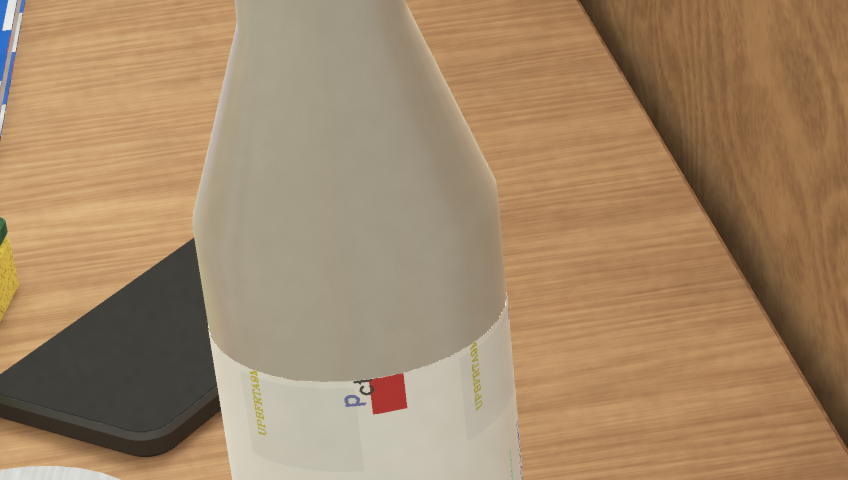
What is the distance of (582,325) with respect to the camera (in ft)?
2.12

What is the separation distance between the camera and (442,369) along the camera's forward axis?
0.41 m

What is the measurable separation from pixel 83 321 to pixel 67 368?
0.03 meters

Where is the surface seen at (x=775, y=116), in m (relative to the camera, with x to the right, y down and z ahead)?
(0.104, -0.037, 0.634)

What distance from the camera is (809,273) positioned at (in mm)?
622

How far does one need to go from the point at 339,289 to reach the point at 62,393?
0.25 m

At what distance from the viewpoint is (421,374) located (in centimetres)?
40.5

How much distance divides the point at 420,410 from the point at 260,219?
49mm

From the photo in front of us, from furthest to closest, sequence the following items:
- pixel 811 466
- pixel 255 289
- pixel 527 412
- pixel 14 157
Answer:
pixel 14 157 → pixel 527 412 → pixel 811 466 → pixel 255 289

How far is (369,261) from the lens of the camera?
39.2cm

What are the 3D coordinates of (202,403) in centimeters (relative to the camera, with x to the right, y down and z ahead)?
(-6.3, 4.7, 61.2)

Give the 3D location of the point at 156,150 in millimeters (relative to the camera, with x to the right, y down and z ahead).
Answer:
(-99, -33, 791)

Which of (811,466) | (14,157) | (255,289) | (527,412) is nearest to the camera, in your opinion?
(255,289)

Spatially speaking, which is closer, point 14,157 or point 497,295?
point 497,295

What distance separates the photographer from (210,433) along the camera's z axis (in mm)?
610

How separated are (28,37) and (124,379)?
32.1 cm

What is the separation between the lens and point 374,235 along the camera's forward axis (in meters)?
0.39

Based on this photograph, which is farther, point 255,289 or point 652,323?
point 652,323

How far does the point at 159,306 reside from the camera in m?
0.66

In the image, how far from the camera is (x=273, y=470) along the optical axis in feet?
1.37

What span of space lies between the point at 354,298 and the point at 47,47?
1.741ft

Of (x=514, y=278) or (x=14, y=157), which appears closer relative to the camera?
(x=514, y=278)

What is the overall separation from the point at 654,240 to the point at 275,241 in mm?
314
